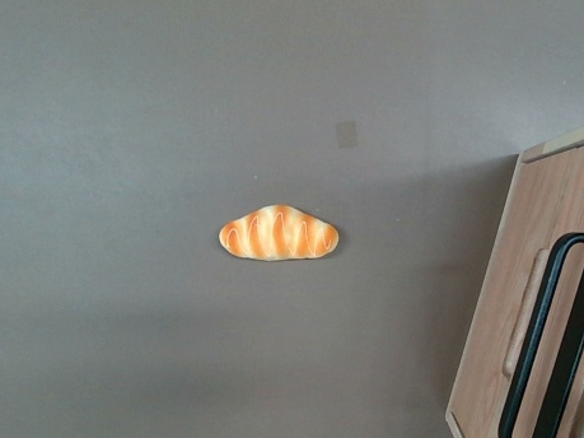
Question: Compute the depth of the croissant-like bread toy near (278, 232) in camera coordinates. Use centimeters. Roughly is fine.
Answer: Around 56 centimeters.

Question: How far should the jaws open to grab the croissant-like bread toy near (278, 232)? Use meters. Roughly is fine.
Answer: Around 0.06 meters.

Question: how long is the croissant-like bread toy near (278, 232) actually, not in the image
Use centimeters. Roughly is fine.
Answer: Around 13 centimeters.

